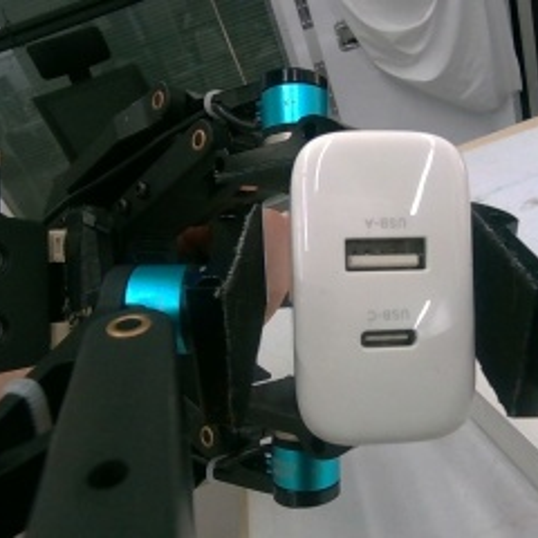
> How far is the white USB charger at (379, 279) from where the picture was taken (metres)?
Close to 0.094 metres.
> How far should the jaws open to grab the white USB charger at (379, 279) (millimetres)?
Something like 34 millimetres.
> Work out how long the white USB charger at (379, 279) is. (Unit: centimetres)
Probably 6.2 centimetres.
